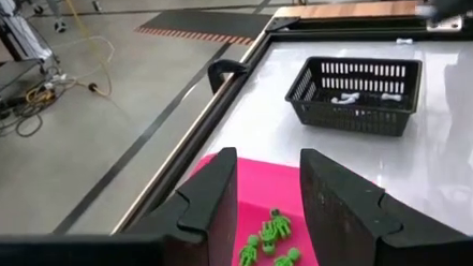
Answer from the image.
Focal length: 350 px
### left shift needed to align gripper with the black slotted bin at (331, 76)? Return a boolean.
False

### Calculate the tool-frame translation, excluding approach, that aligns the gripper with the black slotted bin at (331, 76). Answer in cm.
right: 12.8, then down: 8.5

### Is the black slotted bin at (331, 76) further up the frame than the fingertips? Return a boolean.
True

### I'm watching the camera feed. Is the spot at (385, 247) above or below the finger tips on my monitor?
Below

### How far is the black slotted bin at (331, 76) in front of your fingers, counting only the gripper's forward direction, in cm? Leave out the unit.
40.4

